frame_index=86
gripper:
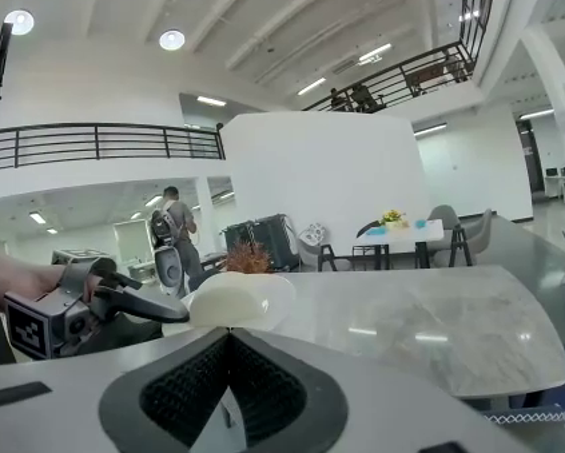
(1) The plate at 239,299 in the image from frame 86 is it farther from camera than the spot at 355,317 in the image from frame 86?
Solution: no
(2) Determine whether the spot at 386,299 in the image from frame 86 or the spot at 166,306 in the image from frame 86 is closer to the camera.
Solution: the spot at 166,306 in the image from frame 86
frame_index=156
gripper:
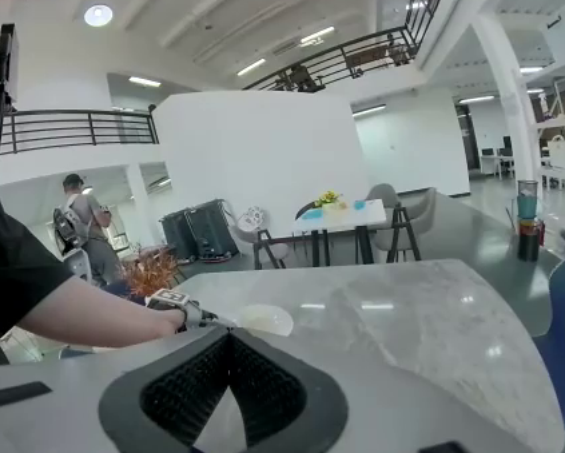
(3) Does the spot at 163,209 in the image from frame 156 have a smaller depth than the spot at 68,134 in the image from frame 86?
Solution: no
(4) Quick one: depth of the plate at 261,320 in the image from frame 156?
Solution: 412 millimeters
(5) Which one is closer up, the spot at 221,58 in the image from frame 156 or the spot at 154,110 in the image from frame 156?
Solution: the spot at 154,110 in the image from frame 156
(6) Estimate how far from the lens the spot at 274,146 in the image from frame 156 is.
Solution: 3231 millimeters
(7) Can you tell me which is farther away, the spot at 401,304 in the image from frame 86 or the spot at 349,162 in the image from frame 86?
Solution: the spot at 349,162 in the image from frame 86
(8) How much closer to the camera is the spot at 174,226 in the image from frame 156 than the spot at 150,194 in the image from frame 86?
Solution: 735 millimeters
